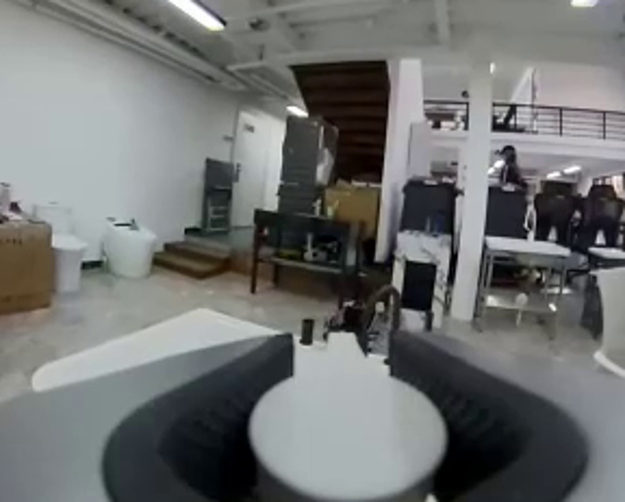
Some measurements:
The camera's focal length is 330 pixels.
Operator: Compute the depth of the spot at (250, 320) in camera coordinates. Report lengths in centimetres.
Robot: Approx. 276.2 cm
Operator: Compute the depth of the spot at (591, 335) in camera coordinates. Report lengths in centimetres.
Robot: Approx. 254.5 cm
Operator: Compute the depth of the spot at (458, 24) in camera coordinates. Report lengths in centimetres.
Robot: Approx. 253.9 cm
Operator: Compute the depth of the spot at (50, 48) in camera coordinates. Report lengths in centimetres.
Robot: Approx. 222.7 cm
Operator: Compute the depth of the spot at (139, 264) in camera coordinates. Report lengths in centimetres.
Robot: Approx. 327.0 cm
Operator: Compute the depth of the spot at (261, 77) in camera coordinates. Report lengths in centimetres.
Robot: Approx. 416.0 cm
